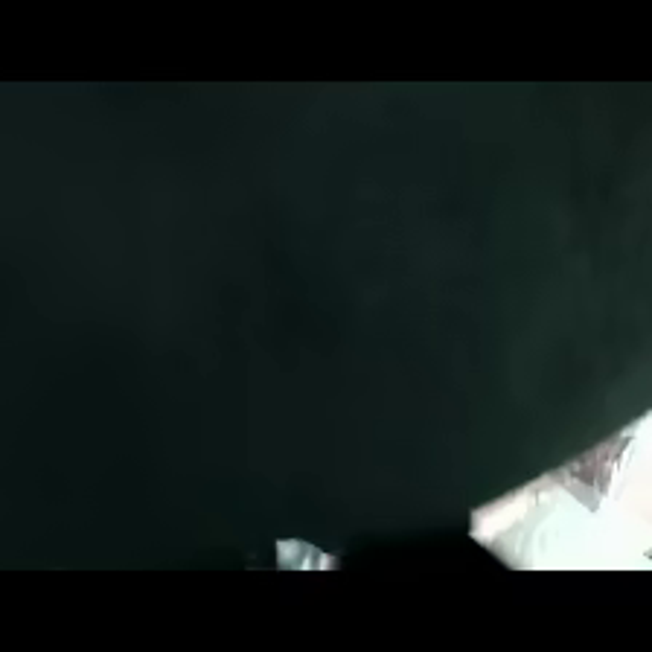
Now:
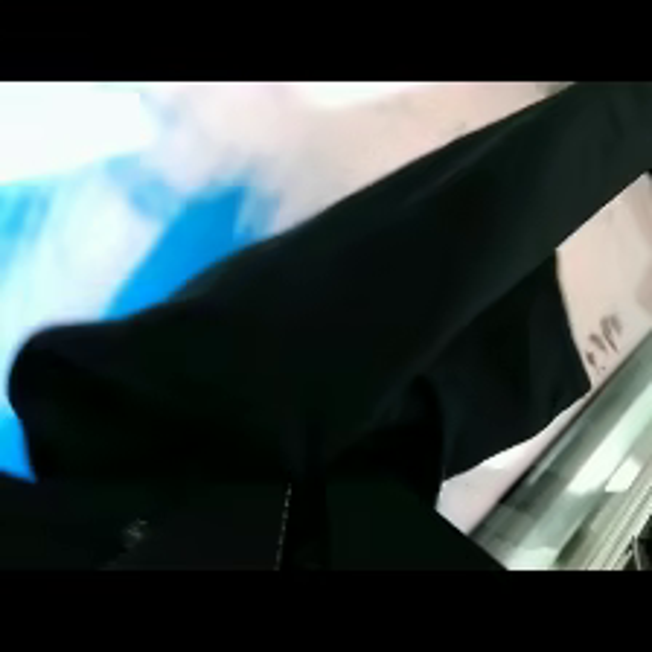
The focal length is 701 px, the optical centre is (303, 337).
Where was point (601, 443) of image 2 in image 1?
out of view
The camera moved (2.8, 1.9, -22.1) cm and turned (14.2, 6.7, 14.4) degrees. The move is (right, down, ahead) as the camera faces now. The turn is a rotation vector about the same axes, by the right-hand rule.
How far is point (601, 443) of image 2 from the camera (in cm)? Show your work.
Same point in image 1: out of view, so can't triangulate
Estimated depth: about 68.5 cm
